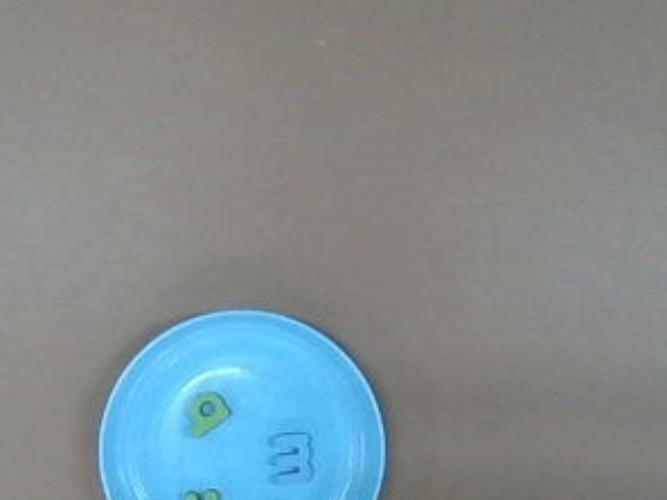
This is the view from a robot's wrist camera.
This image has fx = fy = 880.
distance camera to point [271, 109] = 25.1 inches
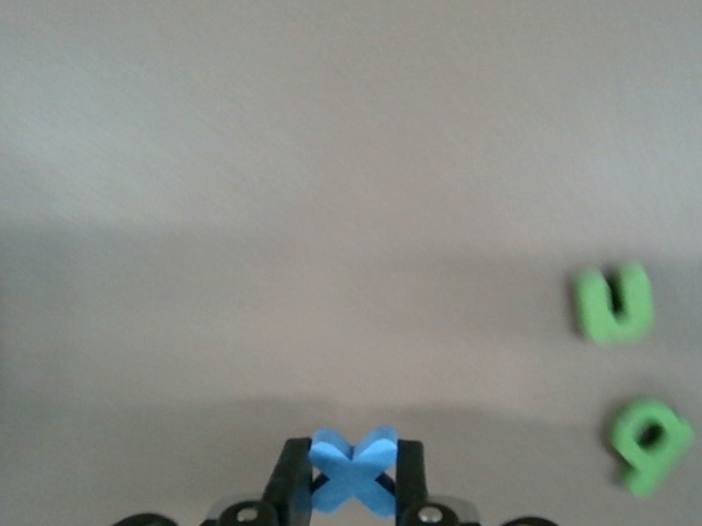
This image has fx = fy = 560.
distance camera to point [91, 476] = 8.3 inches
